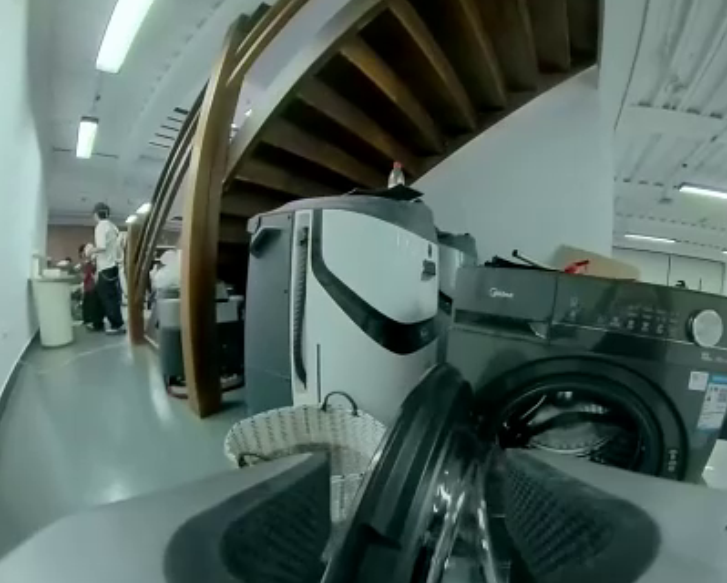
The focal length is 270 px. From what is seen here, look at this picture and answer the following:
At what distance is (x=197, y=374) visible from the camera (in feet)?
4.89

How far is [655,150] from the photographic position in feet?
7.18

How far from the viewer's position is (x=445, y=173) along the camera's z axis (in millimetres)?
2117

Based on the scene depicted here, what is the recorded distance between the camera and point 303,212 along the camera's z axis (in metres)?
0.95

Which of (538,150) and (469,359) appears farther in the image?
(538,150)

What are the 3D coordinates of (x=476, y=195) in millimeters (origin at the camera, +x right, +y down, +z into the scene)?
(855, -769, 1998)

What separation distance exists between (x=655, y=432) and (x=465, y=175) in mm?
2125

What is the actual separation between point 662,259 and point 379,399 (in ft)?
24.53

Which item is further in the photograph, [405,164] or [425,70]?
[405,164]

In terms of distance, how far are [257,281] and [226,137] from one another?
0.99 metres

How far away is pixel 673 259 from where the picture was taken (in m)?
3.88

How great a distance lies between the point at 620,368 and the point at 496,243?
1.76 m

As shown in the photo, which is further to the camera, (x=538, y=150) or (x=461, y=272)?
(x=538, y=150)

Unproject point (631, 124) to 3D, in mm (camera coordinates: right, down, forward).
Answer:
(2609, -1845, 1808)

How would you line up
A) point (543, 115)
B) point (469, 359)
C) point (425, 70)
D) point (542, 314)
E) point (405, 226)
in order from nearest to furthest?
point (542, 314)
point (469, 359)
point (405, 226)
point (425, 70)
point (543, 115)

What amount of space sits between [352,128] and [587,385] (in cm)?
171.9

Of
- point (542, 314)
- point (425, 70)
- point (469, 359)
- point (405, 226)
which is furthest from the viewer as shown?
point (425, 70)

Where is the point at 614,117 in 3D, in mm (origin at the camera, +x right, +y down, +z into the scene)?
(2266, -1772, 1746)

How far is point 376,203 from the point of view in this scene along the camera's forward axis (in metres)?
0.90

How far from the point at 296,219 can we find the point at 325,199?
12.1cm

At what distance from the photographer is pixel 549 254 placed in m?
1.75

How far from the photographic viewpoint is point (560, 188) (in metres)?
1.68

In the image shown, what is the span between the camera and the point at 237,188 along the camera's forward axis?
67.03 inches
